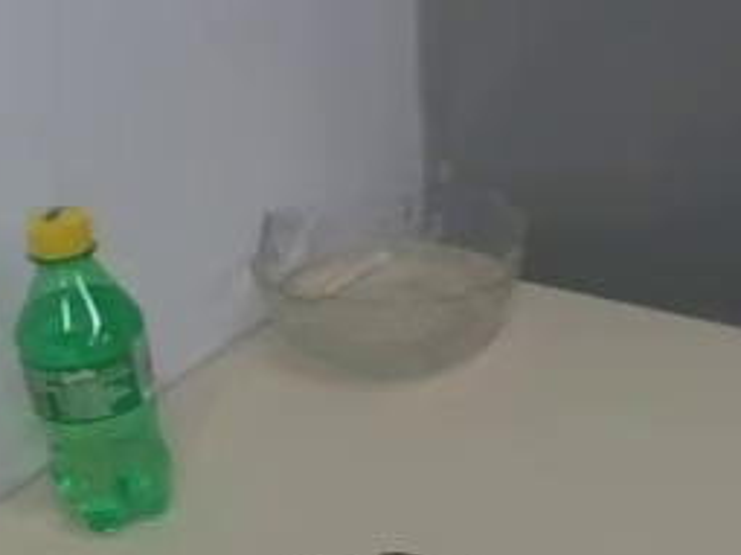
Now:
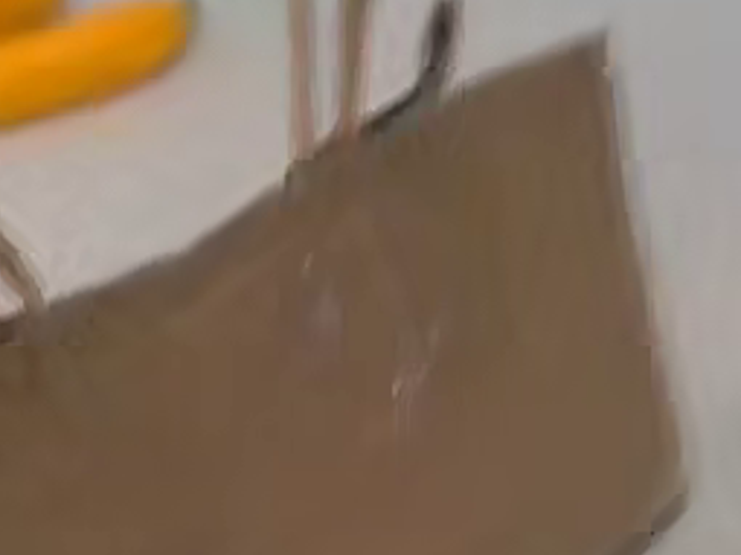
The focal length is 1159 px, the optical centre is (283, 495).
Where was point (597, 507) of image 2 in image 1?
out of view
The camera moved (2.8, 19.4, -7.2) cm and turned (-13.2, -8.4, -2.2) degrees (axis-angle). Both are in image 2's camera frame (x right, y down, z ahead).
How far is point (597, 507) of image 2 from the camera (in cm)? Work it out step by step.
Same point in image 1: out of view, so can't triangulate
Estimated depth: about 29.4 cm
